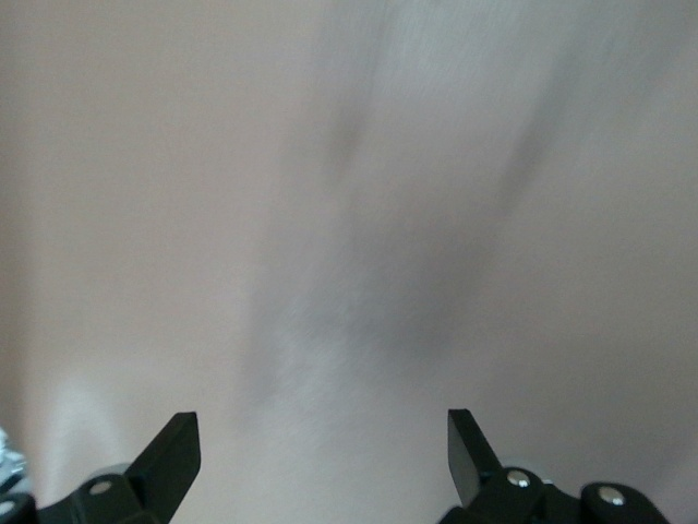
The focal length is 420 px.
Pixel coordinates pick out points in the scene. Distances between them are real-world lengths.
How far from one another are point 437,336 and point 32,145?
0.921ft

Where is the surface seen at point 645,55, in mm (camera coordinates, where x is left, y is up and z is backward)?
(-136, 97, -194)

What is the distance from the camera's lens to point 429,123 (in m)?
0.220

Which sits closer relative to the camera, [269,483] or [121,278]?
[121,278]

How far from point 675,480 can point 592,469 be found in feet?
0.161

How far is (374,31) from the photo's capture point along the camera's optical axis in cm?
20.9

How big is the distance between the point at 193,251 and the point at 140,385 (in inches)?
4.97

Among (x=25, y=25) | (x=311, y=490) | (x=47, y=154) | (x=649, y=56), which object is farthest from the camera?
(x=311, y=490)

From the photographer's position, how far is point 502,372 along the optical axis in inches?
10.37

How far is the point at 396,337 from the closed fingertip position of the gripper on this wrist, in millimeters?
111

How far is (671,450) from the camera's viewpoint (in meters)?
0.263

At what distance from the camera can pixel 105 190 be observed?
265 millimetres

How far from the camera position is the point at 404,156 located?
0.228 meters

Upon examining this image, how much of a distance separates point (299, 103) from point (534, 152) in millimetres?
126

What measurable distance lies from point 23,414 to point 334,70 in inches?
14.72

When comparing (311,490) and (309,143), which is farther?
(311,490)

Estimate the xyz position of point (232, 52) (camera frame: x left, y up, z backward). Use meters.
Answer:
(0.063, 0.112, -0.223)

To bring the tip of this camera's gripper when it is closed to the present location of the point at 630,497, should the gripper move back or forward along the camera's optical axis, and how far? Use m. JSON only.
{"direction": "back", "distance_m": 0.071}

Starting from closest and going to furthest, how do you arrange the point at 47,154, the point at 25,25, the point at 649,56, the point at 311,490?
1. the point at 649,56
2. the point at 25,25
3. the point at 47,154
4. the point at 311,490

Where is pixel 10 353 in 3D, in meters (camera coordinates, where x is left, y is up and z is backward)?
(0.269, -0.070, -0.329)

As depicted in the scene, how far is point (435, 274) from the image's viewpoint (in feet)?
0.814

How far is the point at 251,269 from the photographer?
10.52 inches

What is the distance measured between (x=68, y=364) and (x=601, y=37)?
0.403 m

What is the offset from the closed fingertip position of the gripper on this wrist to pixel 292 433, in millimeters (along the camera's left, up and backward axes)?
(32, -65, -145)

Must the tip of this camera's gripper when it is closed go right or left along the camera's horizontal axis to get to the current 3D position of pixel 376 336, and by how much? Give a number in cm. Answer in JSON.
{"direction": "right", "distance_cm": 2.7}

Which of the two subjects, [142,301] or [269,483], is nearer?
[142,301]

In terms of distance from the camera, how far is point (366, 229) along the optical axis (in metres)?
0.246
